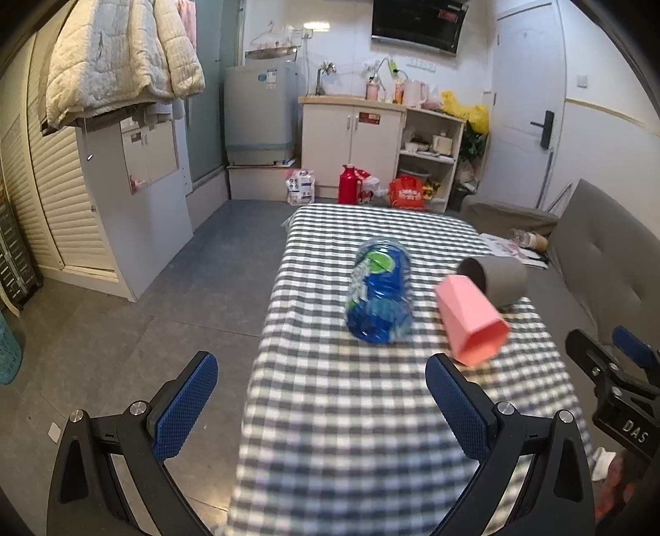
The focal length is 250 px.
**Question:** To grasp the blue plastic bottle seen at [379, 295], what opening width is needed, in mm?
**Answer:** 58 mm

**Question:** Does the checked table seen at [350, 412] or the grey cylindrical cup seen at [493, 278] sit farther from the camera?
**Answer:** the grey cylindrical cup

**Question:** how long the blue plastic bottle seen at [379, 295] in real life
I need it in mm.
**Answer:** 116 mm

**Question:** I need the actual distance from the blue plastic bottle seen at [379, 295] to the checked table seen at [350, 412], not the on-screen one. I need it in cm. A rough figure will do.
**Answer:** 11 cm

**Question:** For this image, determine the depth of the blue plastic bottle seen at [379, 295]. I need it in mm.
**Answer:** 222 mm

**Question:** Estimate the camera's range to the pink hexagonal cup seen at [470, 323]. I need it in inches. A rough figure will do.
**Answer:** 8 in

